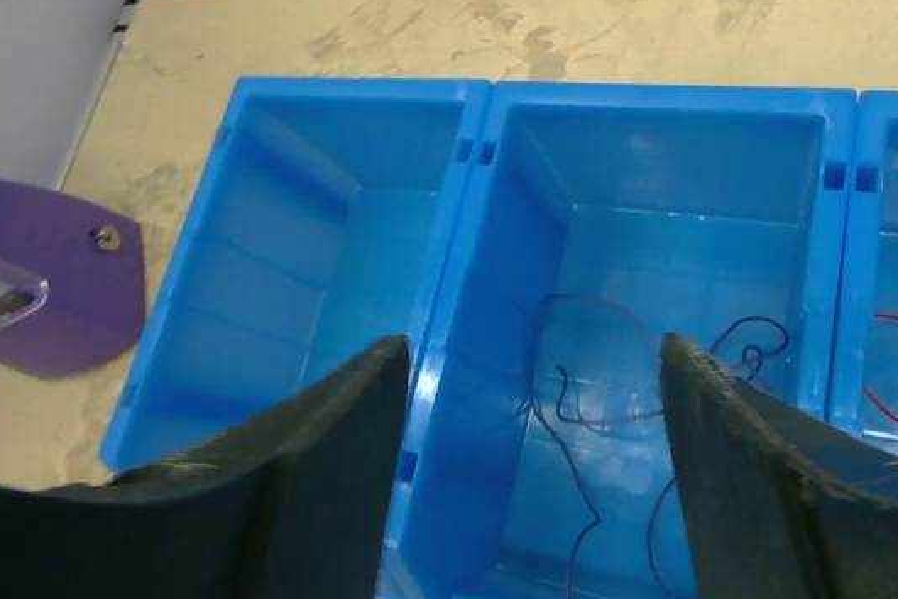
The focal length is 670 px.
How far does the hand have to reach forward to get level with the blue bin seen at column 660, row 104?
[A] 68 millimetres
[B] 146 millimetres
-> [B] 146 millimetres
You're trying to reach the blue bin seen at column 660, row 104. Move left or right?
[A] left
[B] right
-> [B] right
